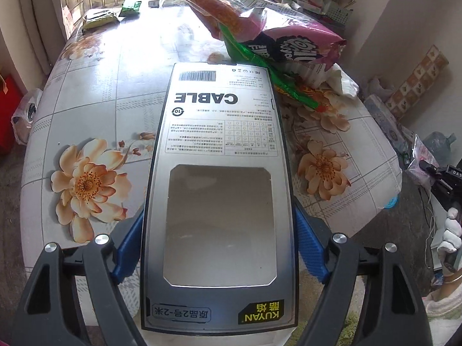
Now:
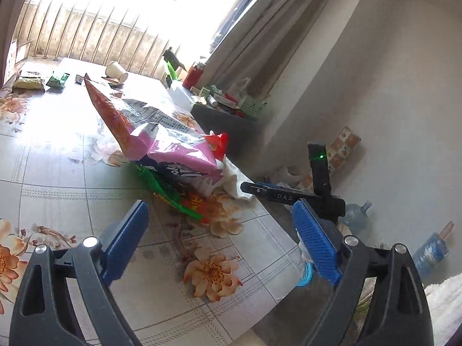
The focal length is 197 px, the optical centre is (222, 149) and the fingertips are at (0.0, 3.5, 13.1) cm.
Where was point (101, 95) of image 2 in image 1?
out of view
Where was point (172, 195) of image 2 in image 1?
[286, 82]
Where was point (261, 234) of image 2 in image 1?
[366, 135]
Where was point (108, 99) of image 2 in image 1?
out of view
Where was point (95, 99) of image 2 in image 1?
out of view
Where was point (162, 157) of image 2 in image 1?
[281, 32]
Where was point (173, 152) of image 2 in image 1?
[292, 26]
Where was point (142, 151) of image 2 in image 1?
[255, 32]
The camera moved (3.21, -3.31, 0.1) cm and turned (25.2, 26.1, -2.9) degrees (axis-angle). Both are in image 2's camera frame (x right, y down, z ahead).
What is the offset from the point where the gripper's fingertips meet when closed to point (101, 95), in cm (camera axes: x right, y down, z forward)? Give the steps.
In image 1: out of view, so can't triangulate
Depth ≈ 17.6 cm
Right of the camera ≈ -12.8 cm
Down from the camera ≈ -5.7 cm
From the fingertips = (right, down, depth) − fingertips = (-12.8, -5.7, 17.6) − (0.0, 3.5, 13.1) = (-12.8, -9.2, 4.5) cm
Would closing now pinch that exact spot? no
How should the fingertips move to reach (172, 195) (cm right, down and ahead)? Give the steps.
In image 1: (286, 82)
Lens distortion: too large to triangulate
Depth ≈ 24.0 cm
Right of the camera ≈ -6.3 cm
Down from the camera ≈ 5.8 cm
From the fingertips = (right, down, depth) − fingertips = (-6.3, 5.8, 24.0) − (0.0, 3.5, 13.1) = (-6.3, 2.3, 10.9) cm
Would closing now pinch that exact spot? no
